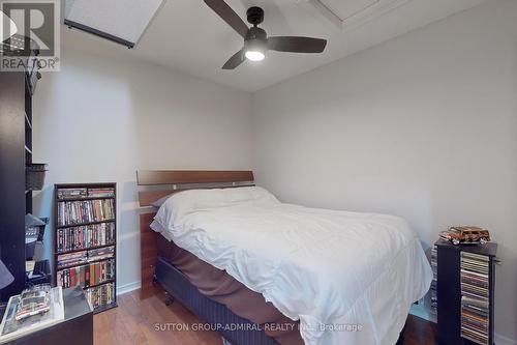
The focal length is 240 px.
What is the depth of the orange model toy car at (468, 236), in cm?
174.6
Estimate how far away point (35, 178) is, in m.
1.653
